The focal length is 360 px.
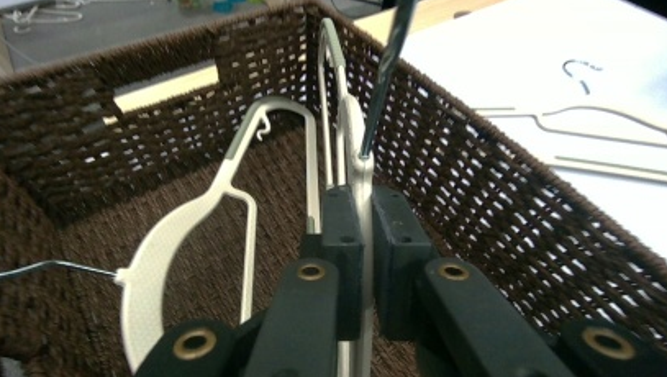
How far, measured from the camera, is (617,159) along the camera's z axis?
0.37 meters

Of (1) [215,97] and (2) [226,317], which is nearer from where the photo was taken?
(2) [226,317]

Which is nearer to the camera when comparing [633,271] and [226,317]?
[633,271]

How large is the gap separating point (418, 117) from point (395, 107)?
2.4cm

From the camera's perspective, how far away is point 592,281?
7.60 inches

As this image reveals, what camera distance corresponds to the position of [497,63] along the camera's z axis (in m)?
0.47

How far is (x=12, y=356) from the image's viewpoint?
5.82 inches

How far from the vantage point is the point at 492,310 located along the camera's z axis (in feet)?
0.20

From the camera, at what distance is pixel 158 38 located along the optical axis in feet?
0.81

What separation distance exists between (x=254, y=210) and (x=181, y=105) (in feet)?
0.34

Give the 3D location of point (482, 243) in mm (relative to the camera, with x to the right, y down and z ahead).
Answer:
(107, 40, 256)

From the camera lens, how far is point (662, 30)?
1.807ft

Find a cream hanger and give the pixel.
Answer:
(356, 133)

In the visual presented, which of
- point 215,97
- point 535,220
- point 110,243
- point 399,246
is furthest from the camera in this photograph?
point 215,97

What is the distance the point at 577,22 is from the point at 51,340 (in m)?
0.73

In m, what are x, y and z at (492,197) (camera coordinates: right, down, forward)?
(0.102, 0.006, 0.229)

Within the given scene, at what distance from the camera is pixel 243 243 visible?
0.28 metres

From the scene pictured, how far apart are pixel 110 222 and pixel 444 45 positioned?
1.485 feet
